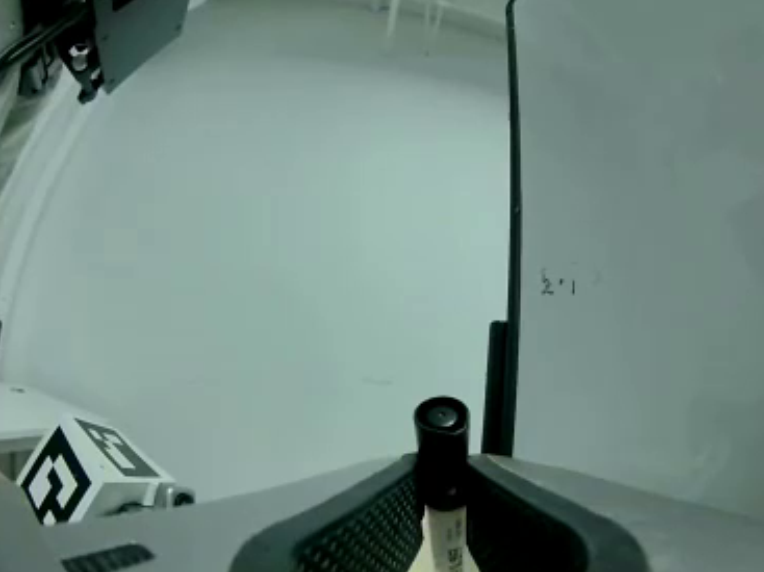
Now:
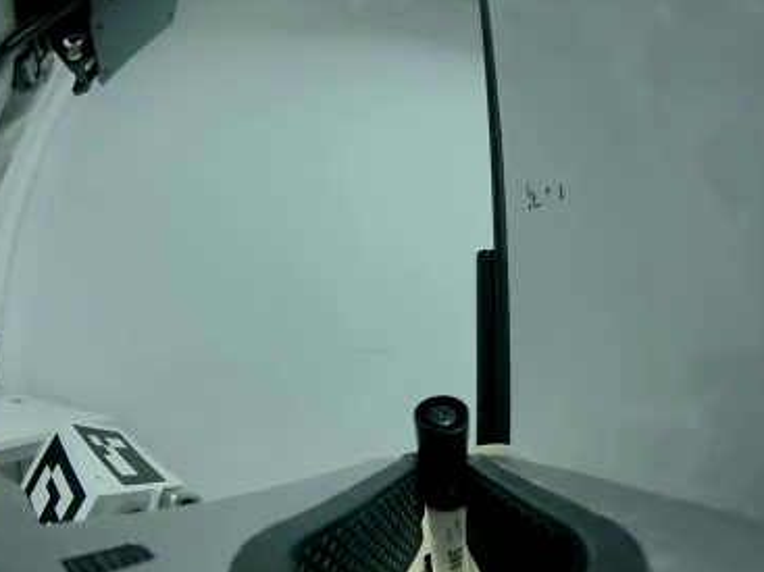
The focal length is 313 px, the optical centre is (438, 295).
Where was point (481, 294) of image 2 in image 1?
[492, 358]
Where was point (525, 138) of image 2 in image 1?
[545, 223]
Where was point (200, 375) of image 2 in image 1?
[207, 389]
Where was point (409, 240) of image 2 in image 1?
[423, 275]
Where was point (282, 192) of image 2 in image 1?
[303, 218]
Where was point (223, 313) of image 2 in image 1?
[236, 330]
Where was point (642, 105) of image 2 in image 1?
[654, 226]
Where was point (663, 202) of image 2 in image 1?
[661, 324]
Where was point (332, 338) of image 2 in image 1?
[339, 365]
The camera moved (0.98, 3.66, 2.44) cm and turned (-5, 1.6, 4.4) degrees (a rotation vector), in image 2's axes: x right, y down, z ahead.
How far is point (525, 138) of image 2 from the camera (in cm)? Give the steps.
Same point in image 1: (545, 223)
Lens distortion: too large to triangulate
Depth by eye ~ 24.4 cm
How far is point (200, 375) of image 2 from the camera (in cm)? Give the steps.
Same point in image 1: (207, 389)
Lens distortion: too large to triangulate
Depth by eye ~ 101.2 cm
